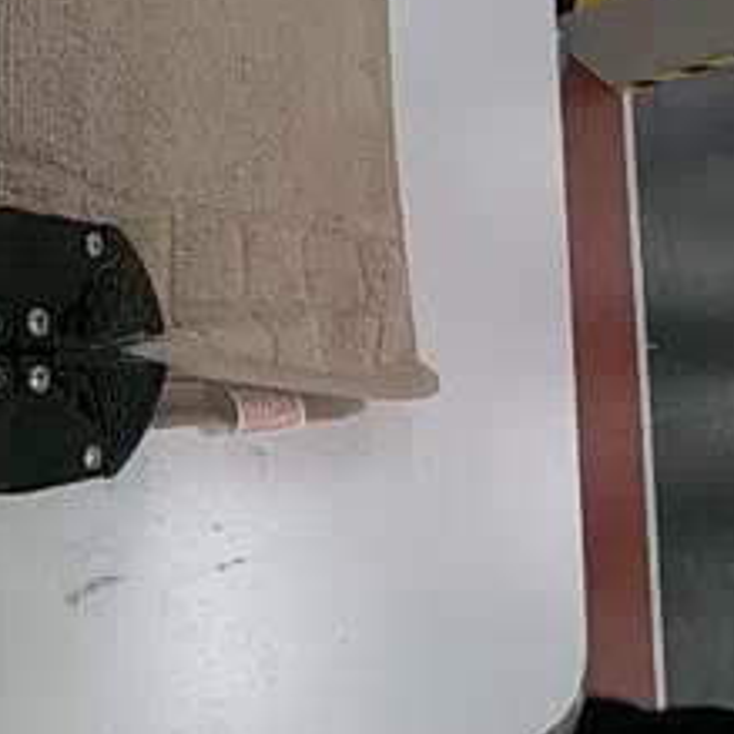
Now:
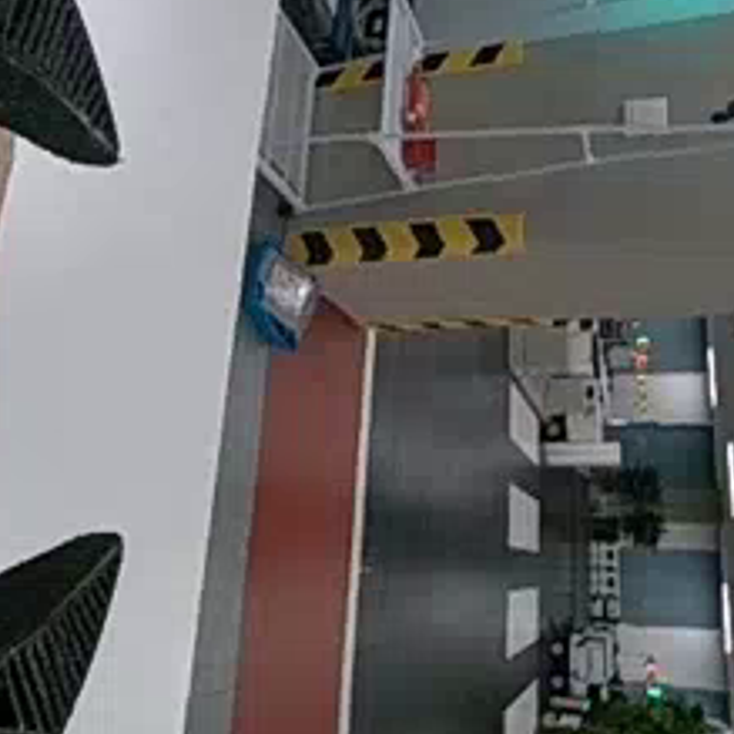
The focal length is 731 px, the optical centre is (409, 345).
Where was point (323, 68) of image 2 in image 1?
out of view
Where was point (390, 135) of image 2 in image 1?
out of view
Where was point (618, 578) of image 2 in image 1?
out of view
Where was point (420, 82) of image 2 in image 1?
out of view
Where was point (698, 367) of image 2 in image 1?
out of view
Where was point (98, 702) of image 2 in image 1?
[487, 181]
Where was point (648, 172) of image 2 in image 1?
out of view
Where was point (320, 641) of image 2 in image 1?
[616, 414]
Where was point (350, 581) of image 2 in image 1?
[638, 359]
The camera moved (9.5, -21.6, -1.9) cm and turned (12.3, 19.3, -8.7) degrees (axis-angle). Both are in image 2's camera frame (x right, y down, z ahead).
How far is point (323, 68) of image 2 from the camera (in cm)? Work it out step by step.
Same point in image 1: out of view, so can't triangulate
Depth ≈ 255.0 cm
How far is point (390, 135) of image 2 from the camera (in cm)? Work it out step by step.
Same point in image 1: out of view, so can't triangulate
Depth ≈ 193.4 cm
